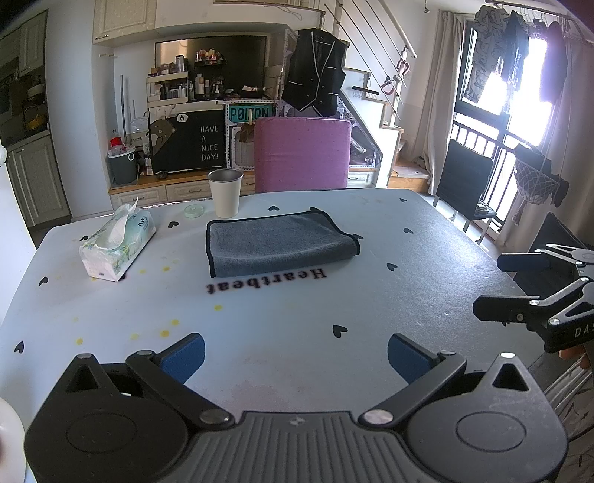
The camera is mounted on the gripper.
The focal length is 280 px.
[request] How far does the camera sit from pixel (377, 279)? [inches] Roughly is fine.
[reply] Approx. 21 in
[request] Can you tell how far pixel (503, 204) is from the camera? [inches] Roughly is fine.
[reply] Approx. 84 in
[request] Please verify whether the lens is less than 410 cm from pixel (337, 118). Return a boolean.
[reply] True
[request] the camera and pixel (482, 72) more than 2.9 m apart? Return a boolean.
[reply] False
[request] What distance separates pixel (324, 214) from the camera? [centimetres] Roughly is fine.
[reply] Approx. 67 cm
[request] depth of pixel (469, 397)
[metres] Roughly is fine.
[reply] Approx. 0.06 m
